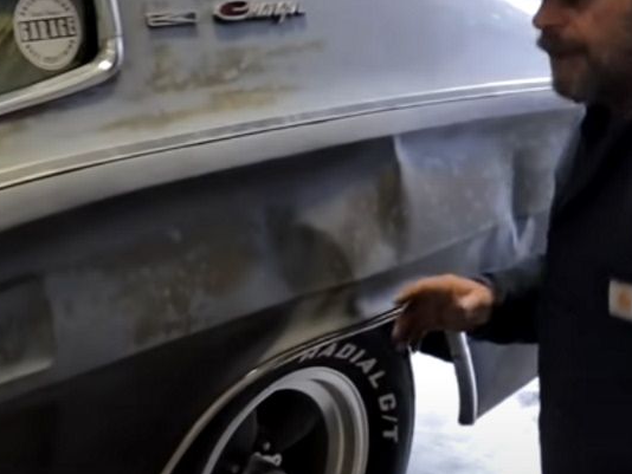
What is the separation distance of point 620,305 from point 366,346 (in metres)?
0.88

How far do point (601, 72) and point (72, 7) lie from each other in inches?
32.3

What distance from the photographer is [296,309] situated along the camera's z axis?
240 cm

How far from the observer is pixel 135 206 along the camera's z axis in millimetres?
2120

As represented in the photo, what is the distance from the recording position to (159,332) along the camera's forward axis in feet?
7.10

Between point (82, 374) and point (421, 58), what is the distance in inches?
38.2

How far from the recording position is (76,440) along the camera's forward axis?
6.83 feet

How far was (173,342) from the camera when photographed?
2188 millimetres

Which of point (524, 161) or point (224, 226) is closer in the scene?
point (224, 226)

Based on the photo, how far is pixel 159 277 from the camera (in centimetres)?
216

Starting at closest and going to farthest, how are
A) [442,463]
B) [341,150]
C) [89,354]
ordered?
[89,354]
[341,150]
[442,463]

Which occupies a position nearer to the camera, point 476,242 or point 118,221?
point 118,221

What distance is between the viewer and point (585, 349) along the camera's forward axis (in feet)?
6.05

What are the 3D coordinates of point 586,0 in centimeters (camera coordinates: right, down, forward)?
(31, -27, 176)

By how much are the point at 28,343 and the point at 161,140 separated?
1.24ft

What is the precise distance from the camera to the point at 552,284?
6.26ft

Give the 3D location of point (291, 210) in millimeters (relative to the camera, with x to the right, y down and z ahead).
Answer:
(-38, -41, 2375)

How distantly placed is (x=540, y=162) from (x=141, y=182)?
41.1 inches

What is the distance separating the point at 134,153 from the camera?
7.00ft

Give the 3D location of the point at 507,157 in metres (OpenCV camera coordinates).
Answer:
(0.36, -0.15, 2.84)

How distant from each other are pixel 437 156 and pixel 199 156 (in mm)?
591

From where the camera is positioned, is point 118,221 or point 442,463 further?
point 442,463

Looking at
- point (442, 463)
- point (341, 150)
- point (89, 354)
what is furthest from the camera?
point (442, 463)
